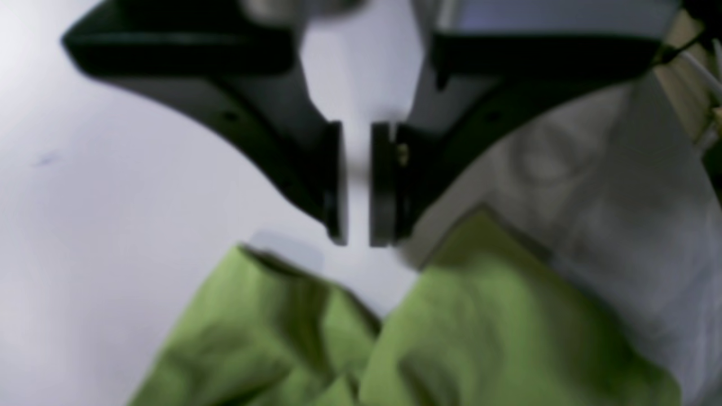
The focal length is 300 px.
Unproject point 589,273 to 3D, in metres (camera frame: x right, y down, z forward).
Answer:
(0.149, 0.046, 0.201)

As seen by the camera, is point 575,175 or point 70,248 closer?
point 70,248

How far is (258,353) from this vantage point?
0.15 m

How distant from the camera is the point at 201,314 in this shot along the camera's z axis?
14.1cm

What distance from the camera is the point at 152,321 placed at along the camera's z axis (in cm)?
13.9

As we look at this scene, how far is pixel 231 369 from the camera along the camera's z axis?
5.68 inches

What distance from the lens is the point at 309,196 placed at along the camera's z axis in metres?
0.09

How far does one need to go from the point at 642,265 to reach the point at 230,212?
0.27 m

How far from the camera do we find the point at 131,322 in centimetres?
13.7

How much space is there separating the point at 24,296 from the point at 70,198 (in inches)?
1.85

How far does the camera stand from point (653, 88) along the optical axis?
0.20 m

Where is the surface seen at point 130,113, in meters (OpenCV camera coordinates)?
(-0.098, -0.038, 0.130)

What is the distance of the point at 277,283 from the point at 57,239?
0.302ft

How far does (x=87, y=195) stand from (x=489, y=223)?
19.7 cm

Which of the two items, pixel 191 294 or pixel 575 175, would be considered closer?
pixel 191 294

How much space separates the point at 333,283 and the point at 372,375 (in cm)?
5.1

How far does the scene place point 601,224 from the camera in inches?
7.90

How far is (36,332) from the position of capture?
127 millimetres

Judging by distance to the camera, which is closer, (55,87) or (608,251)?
(55,87)

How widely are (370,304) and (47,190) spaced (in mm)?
153

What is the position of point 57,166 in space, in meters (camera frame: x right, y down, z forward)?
(-0.125, -0.015, 0.125)
